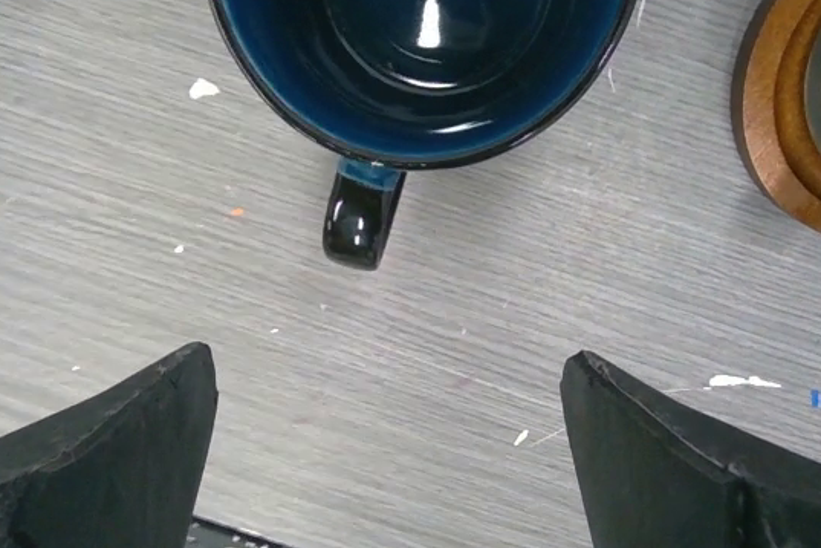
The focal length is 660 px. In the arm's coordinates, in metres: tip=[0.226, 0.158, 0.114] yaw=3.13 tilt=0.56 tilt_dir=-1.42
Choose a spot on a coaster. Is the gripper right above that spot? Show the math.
Coaster: pixel (792, 175)
Going straight down, the gripper lands at: (418, 237)
Offset right in the image ≈ 0.125 m
Offset up in the image ≈ 0.028 m
Image right, in the arm's axes = (cos(yaw), sin(yaw)) = (cos(3.13), sin(3.13)) = (-1.000, 0.012)
Image up, in the arm's axes = (-sin(yaw), cos(yaw)) = (-0.012, -1.000)
Move = offset right * image right + offset up * image up = 0.125 * (-1.000, 0.012) + 0.028 * (-0.012, -1.000) = (-0.125, -0.026) m
Goal = tip + move = (0.226, 0.158) + (-0.125, -0.026) = (0.101, 0.132) m
Distance to move = sqrt((-0.125)^2 + (-0.026)^2) = 0.128 m
Lined up (within 0.02 m)? 0.128 >= 0.02, so no
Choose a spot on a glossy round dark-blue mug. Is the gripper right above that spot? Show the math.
Glossy round dark-blue mug: pixel (424, 19)
Going straight down, the gripper lands at: (418, 237)
Offset right in the image ≈ 0.002 m
Offset up in the image ≈ 0.076 m
Image right, in the arm's axes = (cos(yaw), sin(yaw)) = (cos(3.13), sin(3.13)) = (-1.000, 0.012)
Image up, in the arm's axes = (-sin(yaw), cos(yaw)) = (-0.012, -1.000)
Move = offset right * image right + offset up * image up = 0.002 * (-1.000, 0.012) + 0.076 * (-0.012, -1.000) = (-0.003, -0.076) m
Goal = tip + move = (0.226, 0.158) + (-0.003, -0.076) = (0.223, 0.082) m
Distance to move = sqrt((-0.003)^2 + (-0.076)^2) = 0.076 m
Lined up (within 0.02 m)? 0.076 >= 0.02, so no
